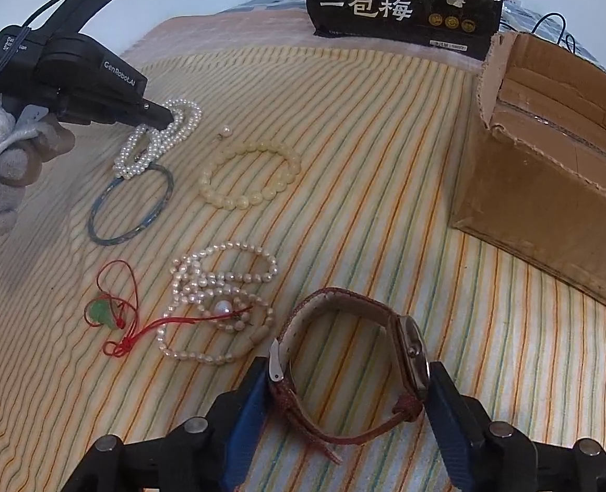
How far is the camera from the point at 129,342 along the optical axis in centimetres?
13.1

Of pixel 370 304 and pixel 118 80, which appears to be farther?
pixel 118 80

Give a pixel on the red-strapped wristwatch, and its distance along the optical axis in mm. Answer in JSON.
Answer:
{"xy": [357, 361], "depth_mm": 119}

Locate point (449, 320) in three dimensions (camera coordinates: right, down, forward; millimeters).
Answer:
(61, 30, 122)

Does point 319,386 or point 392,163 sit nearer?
point 319,386

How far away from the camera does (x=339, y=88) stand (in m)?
0.245

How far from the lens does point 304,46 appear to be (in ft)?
1.073

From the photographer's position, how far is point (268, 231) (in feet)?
0.525

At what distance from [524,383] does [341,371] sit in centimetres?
7.8

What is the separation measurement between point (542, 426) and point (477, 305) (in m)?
0.062

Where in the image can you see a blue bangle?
(130, 210)

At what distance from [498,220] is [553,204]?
0.029 metres

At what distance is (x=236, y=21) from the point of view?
456mm

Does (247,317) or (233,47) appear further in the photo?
(233,47)

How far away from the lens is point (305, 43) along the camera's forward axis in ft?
1.099

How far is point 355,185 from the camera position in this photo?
173 mm

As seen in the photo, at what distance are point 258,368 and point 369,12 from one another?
15.64 inches

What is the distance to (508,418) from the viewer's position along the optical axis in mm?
92

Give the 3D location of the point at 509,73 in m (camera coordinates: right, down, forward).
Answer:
(0.201, -0.187, 0.245)
